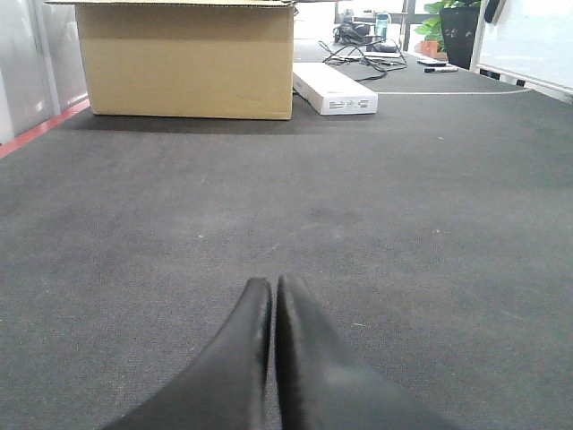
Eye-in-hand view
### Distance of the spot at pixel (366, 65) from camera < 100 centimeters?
no

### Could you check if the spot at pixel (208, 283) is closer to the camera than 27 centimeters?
no

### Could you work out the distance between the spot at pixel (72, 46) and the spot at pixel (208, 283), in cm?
The distance separating the spot at pixel (72, 46) and the spot at pixel (208, 283) is roughly 102.0 centimeters.

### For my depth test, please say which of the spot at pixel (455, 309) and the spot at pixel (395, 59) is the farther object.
Checking the spot at pixel (455, 309) against the spot at pixel (395, 59), the farther from the camera turns out to be the spot at pixel (395, 59).

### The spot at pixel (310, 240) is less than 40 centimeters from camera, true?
no

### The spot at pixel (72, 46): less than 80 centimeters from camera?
no

